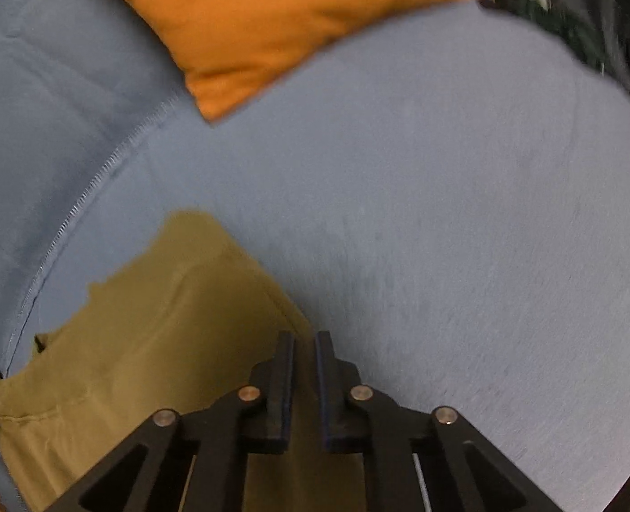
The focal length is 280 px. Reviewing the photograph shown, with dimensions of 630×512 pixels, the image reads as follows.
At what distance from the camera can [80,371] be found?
14.3 centimetres

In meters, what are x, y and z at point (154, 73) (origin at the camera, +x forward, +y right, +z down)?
(0.246, -0.201, -0.240)

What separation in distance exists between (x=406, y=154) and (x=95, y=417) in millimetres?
307

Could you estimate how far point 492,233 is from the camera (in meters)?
0.15

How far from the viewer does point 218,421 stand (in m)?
0.06

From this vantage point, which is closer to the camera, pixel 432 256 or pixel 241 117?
pixel 432 256

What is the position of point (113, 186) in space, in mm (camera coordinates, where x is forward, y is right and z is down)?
(286, -271, -99)

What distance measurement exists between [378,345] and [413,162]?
0.427 ft

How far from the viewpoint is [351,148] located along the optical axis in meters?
0.20

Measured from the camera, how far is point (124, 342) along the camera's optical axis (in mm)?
147

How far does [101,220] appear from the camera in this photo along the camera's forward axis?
0.27 metres

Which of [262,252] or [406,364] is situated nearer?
[406,364]

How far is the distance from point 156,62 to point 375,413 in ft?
1.33

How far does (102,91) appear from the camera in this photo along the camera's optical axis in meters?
0.22

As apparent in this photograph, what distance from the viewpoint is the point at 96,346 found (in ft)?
0.49

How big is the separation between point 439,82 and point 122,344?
355mm

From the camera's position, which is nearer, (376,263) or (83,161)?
(376,263)

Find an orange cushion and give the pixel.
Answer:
[282, 17]
